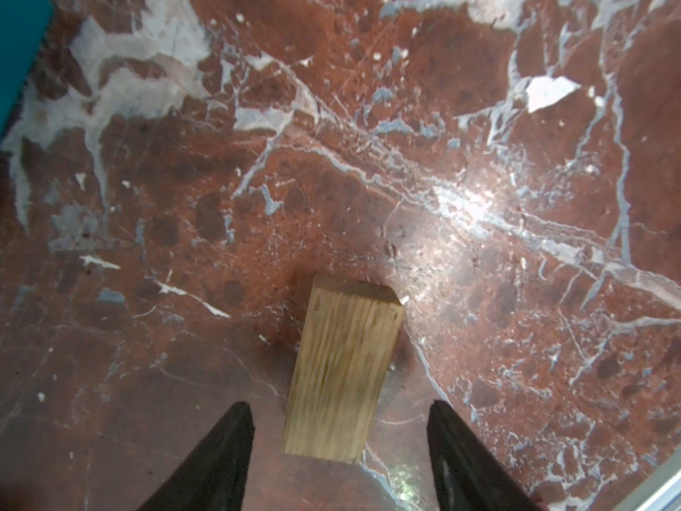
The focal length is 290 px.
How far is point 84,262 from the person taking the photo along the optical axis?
3.80 inches

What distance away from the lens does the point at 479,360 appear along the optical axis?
0.371 feet

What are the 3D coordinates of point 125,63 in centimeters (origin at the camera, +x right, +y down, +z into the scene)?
(-6.3, -5.3, 8.3)

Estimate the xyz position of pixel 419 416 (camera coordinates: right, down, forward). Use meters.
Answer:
(0.032, 0.062, 0.118)

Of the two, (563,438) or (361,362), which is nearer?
(361,362)

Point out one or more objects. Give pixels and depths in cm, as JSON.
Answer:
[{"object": "wooden block", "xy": [342, 371], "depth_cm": 9.5}]

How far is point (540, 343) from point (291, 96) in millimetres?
124

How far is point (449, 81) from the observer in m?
0.089

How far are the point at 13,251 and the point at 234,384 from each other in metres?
0.084

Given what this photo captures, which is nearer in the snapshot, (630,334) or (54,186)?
(54,186)

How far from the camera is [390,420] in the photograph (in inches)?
4.65

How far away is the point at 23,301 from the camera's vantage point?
0.323 ft

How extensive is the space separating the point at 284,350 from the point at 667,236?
0.478ft

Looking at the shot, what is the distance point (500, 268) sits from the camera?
0.104m

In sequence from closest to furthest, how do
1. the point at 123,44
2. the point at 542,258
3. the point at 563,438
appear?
the point at 123,44, the point at 542,258, the point at 563,438

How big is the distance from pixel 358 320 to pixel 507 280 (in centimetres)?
5.9

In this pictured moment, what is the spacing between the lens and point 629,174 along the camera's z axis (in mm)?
98

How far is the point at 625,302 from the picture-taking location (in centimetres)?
11.0
